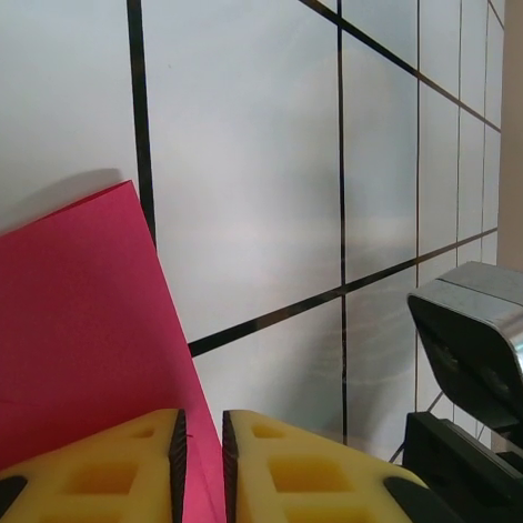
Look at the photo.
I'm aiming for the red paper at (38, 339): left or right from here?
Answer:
Left
